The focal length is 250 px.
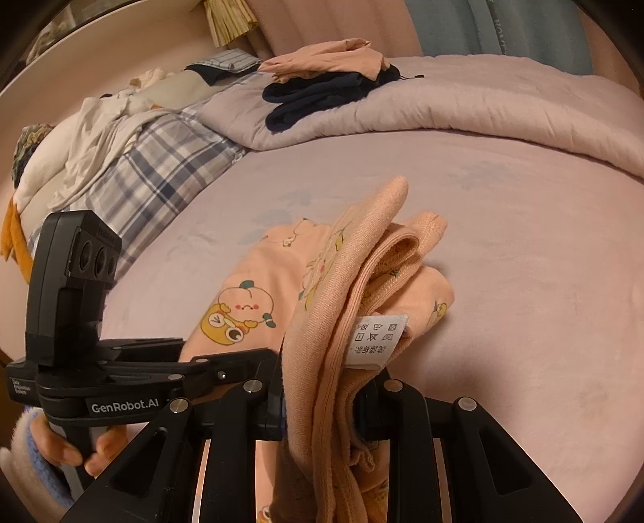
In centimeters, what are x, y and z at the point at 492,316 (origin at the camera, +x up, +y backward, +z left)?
(-2.3, -11.5, -9.5)

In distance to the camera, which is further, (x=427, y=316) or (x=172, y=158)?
(x=172, y=158)

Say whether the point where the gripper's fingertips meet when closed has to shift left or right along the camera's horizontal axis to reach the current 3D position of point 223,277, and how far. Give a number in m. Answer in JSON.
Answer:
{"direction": "left", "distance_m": 0.098}

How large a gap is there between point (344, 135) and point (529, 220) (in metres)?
0.334

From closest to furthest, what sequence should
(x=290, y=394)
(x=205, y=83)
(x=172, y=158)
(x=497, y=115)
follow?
(x=290, y=394)
(x=497, y=115)
(x=172, y=158)
(x=205, y=83)

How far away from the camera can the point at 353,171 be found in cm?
27.7

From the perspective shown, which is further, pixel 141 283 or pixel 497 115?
pixel 141 283

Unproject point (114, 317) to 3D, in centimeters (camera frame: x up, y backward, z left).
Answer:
(-6.4, -28.3, 32.3)

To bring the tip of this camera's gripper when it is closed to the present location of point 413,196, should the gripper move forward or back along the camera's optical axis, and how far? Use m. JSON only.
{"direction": "forward", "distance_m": 0.077}

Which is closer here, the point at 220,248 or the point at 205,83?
the point at 220,248

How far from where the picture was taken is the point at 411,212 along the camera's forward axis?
0.193 meters

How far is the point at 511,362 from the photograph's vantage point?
0.094 m

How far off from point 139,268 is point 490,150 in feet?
1.815

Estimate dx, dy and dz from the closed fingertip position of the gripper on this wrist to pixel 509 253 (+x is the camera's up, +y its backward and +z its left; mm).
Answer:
(52, -4, -126)

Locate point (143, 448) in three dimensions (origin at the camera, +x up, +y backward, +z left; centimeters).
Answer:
(-4.8, -4.3, 5.0)

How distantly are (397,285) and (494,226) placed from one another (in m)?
0.129

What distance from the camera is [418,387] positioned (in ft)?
0.355

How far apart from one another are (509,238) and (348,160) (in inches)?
8.94

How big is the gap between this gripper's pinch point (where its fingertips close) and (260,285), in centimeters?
5.9

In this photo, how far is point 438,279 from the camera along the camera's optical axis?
9.8 cm

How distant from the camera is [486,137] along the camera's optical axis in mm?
240

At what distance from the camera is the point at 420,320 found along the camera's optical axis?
0.087 m

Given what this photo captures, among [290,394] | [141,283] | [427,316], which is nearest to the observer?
[290,394]

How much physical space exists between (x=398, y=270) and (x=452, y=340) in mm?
63

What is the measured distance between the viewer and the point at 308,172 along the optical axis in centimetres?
31.6

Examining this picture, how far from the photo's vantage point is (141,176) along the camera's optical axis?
0.378 metres

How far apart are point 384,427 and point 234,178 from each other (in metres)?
0.470
